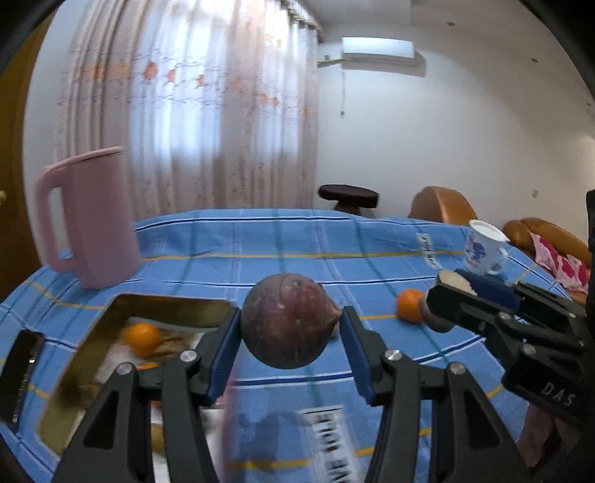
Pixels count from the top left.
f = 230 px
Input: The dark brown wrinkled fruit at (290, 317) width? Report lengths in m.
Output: 0.045 m
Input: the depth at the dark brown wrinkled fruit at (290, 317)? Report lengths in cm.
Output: 9.6 cm
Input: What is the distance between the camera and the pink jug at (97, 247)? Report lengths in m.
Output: 0.254 m
